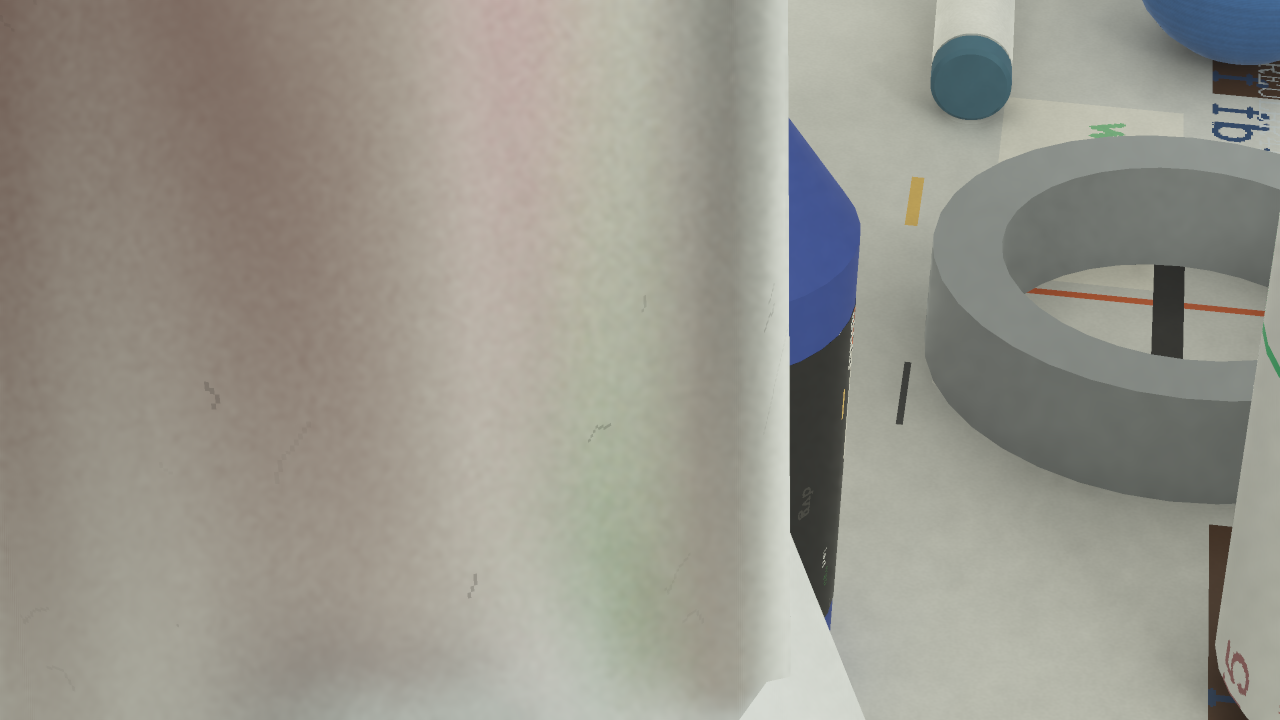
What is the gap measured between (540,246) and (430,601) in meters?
0.034

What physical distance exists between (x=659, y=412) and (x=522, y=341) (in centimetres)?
1.9

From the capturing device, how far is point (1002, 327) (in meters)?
0.697

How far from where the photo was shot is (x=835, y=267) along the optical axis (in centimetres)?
58.6

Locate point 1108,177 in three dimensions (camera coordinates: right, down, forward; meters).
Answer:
(0.099, -0.039, 0.752)

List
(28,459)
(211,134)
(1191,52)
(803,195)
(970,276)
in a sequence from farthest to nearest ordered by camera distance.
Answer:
(1191,52), (970,276), (803,195), (28,459), (211,134)

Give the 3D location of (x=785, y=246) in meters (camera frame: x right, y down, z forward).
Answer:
(0.013, -0.010, 0.317)

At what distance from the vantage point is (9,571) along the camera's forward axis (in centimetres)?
30.8

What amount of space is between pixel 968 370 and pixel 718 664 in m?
0.390

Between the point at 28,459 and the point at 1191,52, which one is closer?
the point at 28,459

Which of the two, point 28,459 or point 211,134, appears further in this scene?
point 28,459

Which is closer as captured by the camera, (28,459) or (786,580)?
(28,459)

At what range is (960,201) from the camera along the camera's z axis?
738mm

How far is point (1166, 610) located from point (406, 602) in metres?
0.384

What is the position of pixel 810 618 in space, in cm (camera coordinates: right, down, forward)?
(1.8, 2.7, 36.9)

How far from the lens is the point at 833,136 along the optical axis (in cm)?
80.9

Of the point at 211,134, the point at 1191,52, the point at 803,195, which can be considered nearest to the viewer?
the point at 211,134

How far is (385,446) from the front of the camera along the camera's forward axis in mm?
287

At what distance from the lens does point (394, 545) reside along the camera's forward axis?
0.959ft

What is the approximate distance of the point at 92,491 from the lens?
29.6cm

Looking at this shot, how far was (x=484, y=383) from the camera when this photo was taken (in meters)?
0.287

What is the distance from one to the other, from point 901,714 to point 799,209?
0.103 m

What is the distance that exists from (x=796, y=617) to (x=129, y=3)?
0.408 ft
